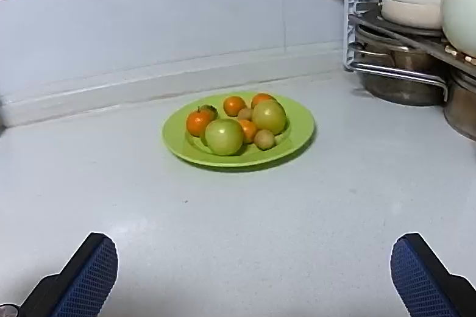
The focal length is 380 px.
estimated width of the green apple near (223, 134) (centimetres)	5.1
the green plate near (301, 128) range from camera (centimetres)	52.8
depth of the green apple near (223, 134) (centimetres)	47.0
